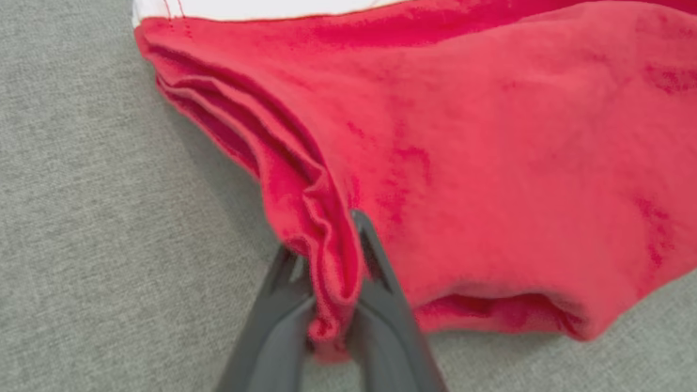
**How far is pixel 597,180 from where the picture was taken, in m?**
Its depth is about 0.185 metres.

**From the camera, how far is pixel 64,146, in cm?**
It's 15.6 centimetres away.

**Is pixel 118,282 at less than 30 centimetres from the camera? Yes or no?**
Yes

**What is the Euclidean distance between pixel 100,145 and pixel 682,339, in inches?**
~8.9 inches

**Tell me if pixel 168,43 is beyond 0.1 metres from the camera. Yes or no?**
Yes

